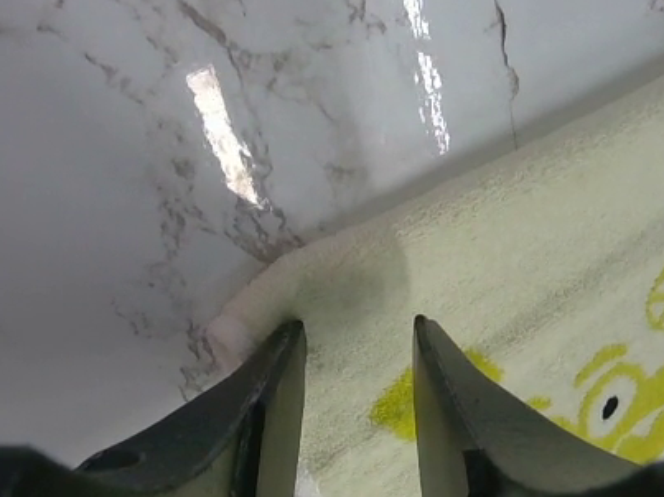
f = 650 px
Find the left/right offset of the cream-yellow towel at x=633, y=267 relative to the tips of the gripper.
Right by 8.9 centimeters.
Determine if the end effector, advanced 9.8 centimeters along its pointing direction, would still be short of the cream-yellow towel at x=633, y=267.
No.
